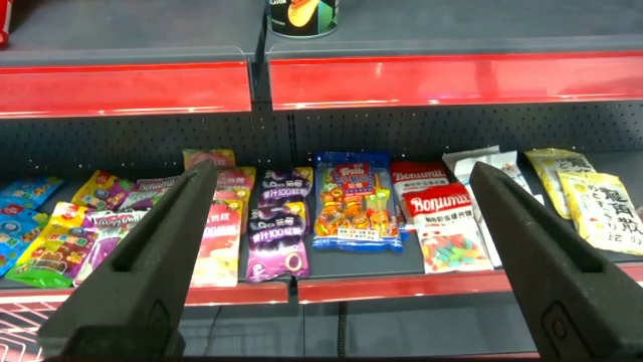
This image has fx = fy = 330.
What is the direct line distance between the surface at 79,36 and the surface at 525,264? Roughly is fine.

The distance is about 38 cm.

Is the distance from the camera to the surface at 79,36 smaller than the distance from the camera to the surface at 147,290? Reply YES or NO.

NO

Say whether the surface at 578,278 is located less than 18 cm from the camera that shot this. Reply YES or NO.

YES

